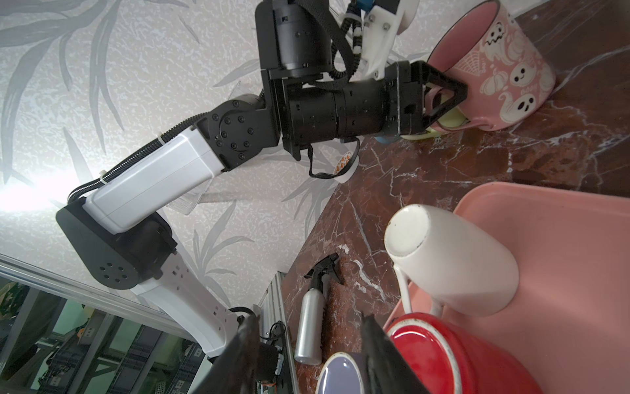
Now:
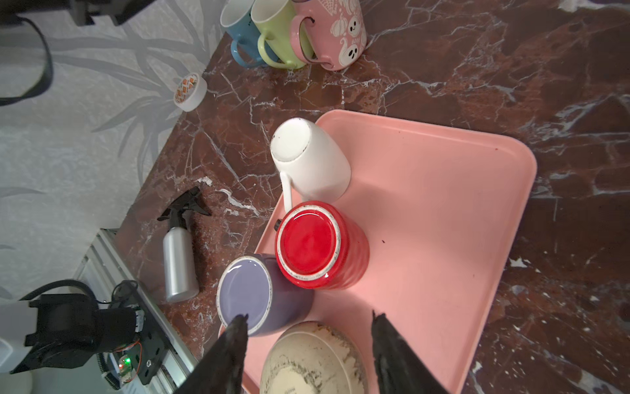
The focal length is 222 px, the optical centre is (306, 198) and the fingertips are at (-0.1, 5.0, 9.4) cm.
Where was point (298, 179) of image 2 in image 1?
[417, 277]
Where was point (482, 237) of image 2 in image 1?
out of view
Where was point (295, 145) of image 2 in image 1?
[408, 238]
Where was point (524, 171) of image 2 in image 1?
out of view
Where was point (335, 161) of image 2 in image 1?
[479, 261]
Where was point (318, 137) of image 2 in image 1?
[444, 229]
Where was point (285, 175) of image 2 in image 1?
[399, 271]
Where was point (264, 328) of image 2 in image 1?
out of view
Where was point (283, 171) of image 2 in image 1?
[397, 265]
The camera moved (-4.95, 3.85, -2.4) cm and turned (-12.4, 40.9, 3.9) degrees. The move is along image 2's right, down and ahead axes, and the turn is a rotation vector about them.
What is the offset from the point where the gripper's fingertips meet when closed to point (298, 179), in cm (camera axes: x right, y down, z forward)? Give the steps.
Same point in image 1: (417, 277)
Lens distortion: small
Without the rotation = (417, 277) rotated by (12.4, -40.9, -3.9) degrees = (251, 219)
Parallax in x = 251 - 298 = -47 px
Pixels from centre = 251 - 306 = -55 px
Depth = (focal length * move right - pixels from centre * move ahead) / parallax = (222 * (-4.95) - (-55) * (-2.4)) / (-47) = (-1098.9 - 132) / (-47) = -1230.9 / (-47) = 26.2 cm
Right of the camera = (x - centre x) * depth / focal length = (298 - 306) * 26.2 / 222 = -0.9 cm
Down from the camera = (y - centre y) * depth / focal length = (179 - 198) * 26.2 / 222 = -2.2 cm
Offset = (right, down, depth) - fingertips = (-0.9, -2.2, 26.2) - (-0.1, 5.0, 9.4) = (-0.8, -7.2, 16.8) cm
Between the fingers? no
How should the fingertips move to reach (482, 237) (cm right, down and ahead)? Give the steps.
Same point in image 1: out of view, so can't triangulate
Depth by eye ≈ 22.9 cm
Right of the camera ≈ 18.2 cm
Down from the camera ≈ 3.7 cm
Offset = (right, down, depth) - fingertips = (18.2, 3.7, 22.9) - (-0.1, 5.0, 9.4) = (18.3, -1.3, 13.5) cm
Between the fingers? no
